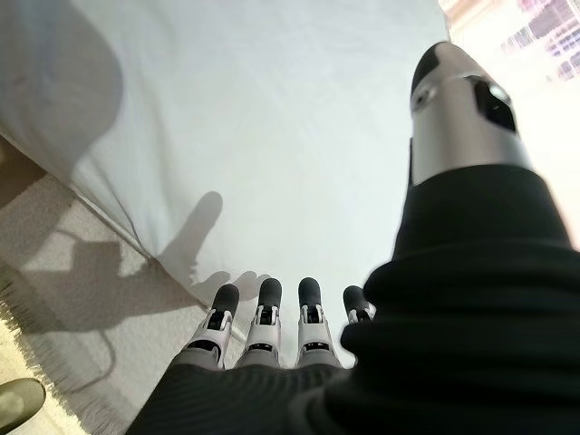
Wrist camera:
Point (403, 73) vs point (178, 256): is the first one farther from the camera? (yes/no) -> yes
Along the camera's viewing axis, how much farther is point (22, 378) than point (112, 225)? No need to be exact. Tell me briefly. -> 13 centimetres farther.
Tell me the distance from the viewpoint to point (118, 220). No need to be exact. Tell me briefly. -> 27 centimetres or so.
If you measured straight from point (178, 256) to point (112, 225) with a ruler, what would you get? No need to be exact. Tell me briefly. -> approx 7 centimetres
